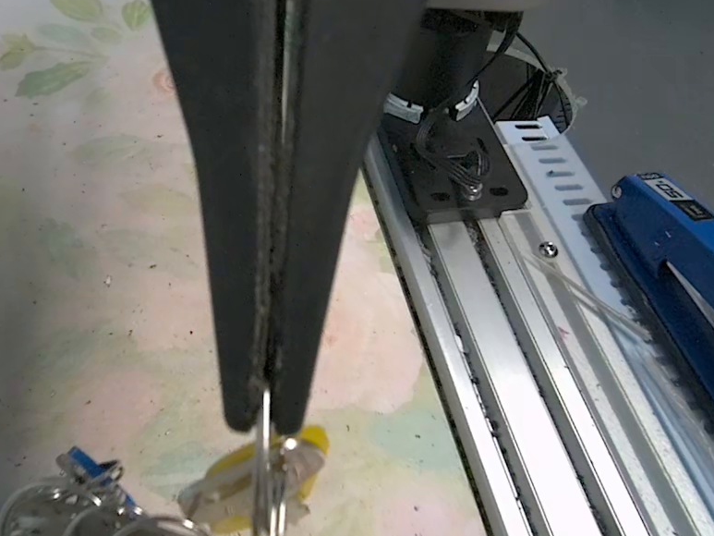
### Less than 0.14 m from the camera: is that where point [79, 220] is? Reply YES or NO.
NO

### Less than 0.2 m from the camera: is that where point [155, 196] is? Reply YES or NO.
NO

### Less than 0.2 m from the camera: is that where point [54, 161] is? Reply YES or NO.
NO

